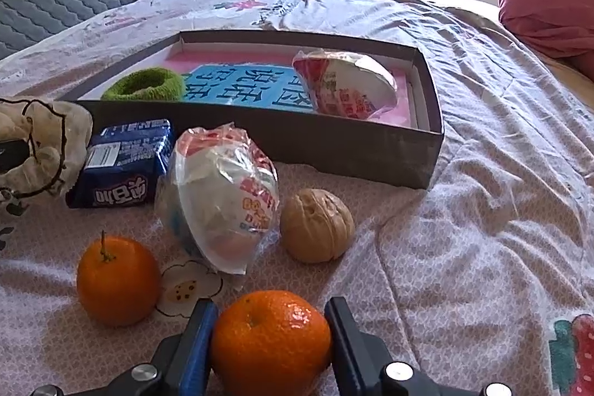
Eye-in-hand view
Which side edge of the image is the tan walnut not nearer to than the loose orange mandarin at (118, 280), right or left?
Left.
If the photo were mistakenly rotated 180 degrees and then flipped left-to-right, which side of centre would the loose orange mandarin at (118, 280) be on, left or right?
Left.
